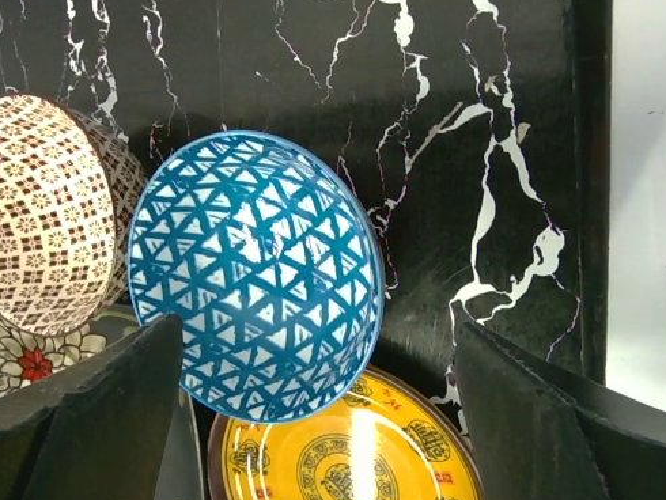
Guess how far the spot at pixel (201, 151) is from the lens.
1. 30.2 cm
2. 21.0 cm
2

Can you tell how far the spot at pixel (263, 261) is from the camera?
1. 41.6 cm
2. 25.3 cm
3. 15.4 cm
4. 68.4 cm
2

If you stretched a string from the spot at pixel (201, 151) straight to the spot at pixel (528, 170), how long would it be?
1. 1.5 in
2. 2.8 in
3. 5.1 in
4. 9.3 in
3

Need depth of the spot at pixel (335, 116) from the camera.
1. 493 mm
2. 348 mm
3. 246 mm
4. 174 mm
3

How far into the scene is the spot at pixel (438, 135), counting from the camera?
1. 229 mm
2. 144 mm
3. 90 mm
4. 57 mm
1

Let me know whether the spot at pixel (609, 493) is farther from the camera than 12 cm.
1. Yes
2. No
2

